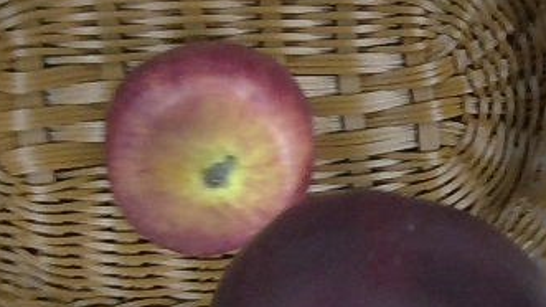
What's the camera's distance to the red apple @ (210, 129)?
approximately 9.9 in
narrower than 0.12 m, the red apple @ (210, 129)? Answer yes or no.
yes
